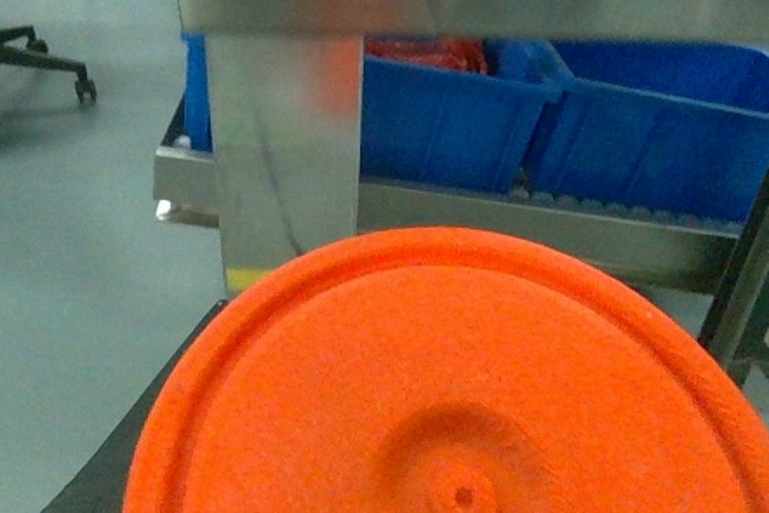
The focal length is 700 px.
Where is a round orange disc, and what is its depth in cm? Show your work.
Pixel: (474, 421)
Edges: (155, 401), (748, 401)
Size in pixels = 748 - 155 = 593 px
Actual size: about 5.9 cm
Depth = focal length * actual size / size in pixels = 700 * 5.9 / 593 = 7.0 cm
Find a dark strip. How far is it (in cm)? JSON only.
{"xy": [100, 498], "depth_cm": 7.0}
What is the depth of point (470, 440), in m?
0.07
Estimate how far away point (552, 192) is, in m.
0.98
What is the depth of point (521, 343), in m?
0.07
